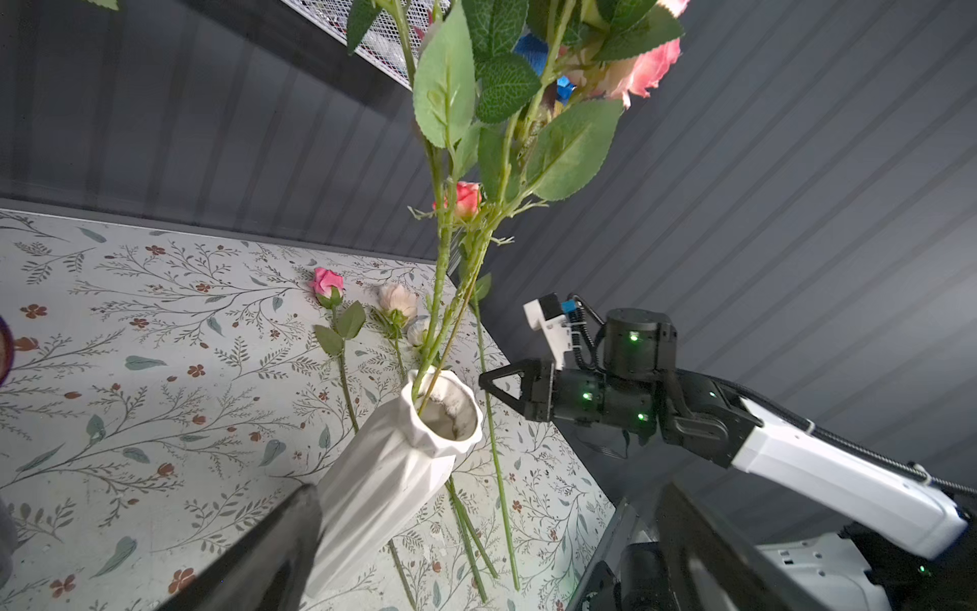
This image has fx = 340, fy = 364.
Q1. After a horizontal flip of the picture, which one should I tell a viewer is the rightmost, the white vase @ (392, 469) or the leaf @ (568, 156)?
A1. the white vase

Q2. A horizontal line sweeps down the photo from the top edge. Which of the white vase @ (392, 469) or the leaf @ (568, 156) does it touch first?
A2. the leaf

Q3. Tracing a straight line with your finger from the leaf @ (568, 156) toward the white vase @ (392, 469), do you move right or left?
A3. left

